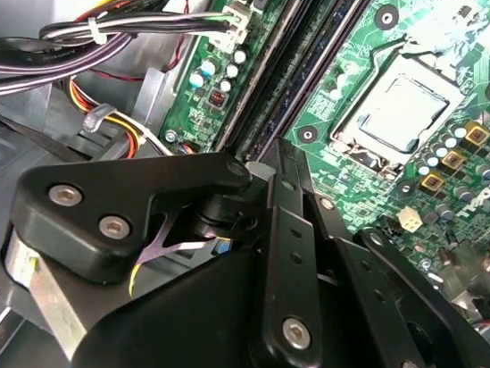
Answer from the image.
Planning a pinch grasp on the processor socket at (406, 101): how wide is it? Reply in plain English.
The estimated width of the processor socket at (406, 101) is 0.049 m.
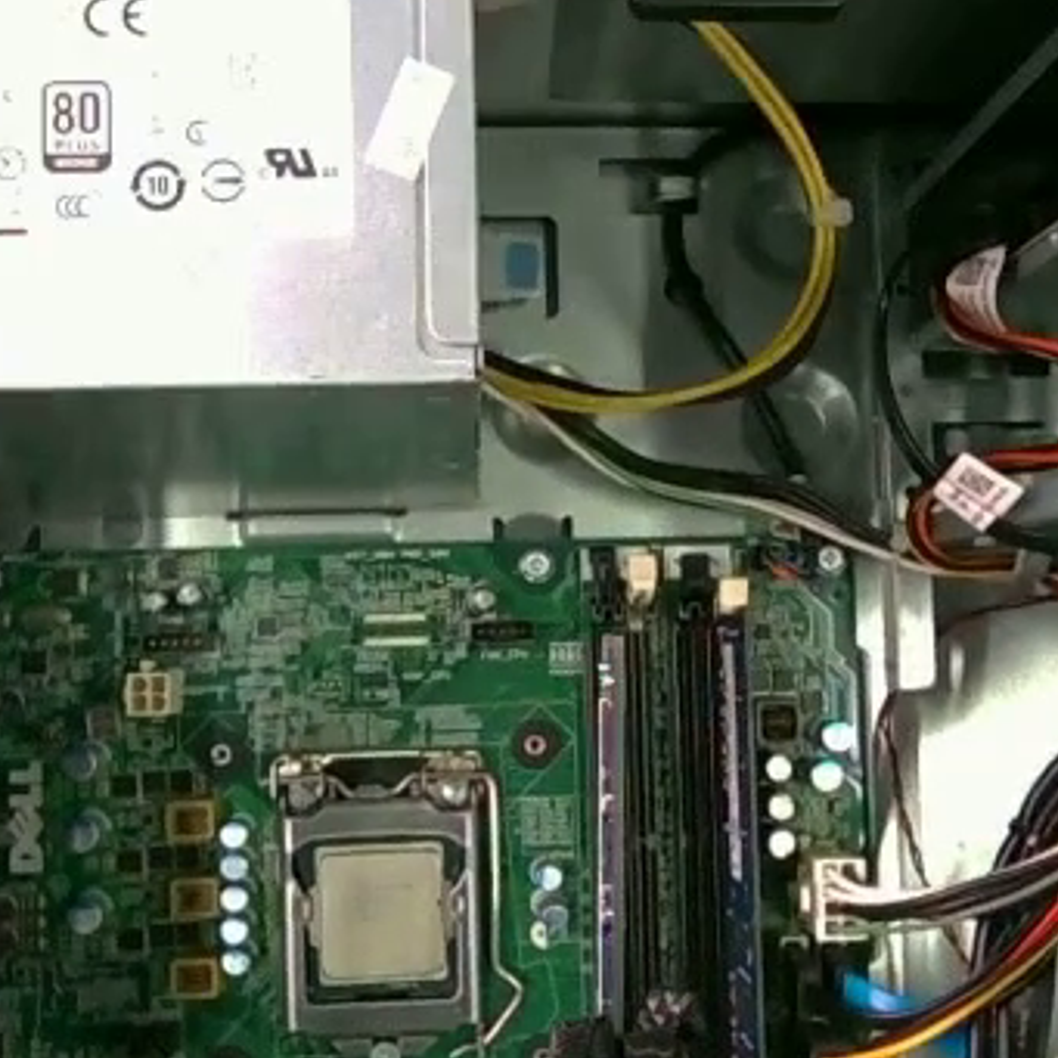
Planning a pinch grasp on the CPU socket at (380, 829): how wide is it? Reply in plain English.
The estimated width of the CPU socket at (380, 829) is 0.045 m.
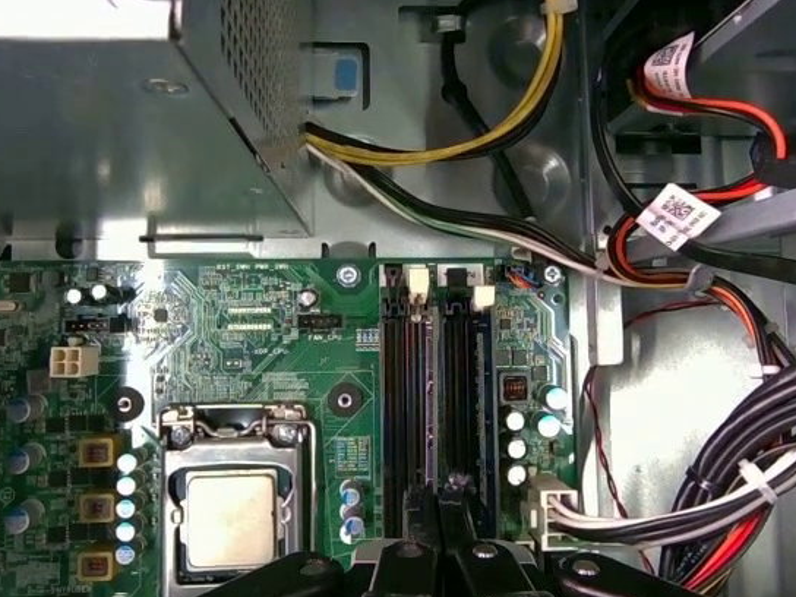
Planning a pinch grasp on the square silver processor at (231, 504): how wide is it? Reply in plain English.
The estimated width of the square silver processor at (231, 504) is 0.031 m.
